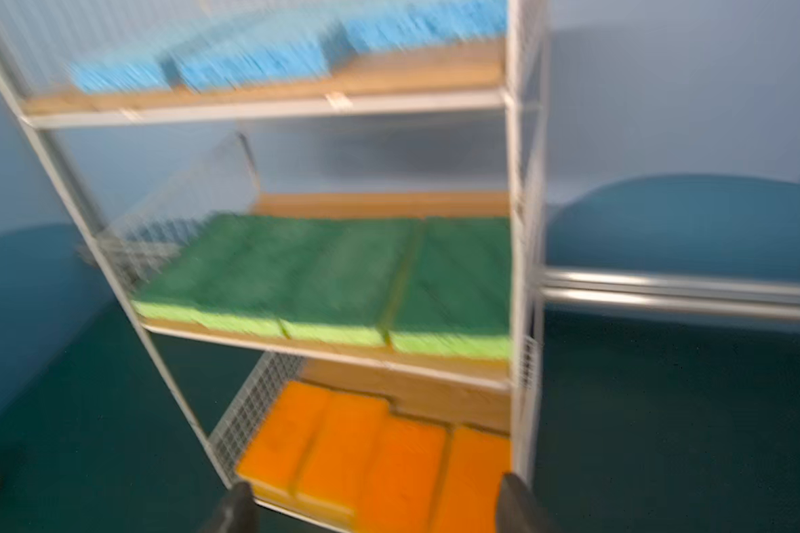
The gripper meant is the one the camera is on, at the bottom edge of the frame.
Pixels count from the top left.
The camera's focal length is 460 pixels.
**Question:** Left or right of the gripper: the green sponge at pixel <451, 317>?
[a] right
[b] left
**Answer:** [a]

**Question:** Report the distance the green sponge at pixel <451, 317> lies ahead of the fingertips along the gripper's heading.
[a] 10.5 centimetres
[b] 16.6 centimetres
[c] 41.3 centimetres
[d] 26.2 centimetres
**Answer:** [b]

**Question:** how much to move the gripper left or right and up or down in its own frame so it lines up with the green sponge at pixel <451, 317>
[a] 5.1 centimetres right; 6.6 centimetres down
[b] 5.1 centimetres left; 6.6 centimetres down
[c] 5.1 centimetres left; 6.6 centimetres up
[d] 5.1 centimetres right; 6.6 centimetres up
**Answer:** [a]

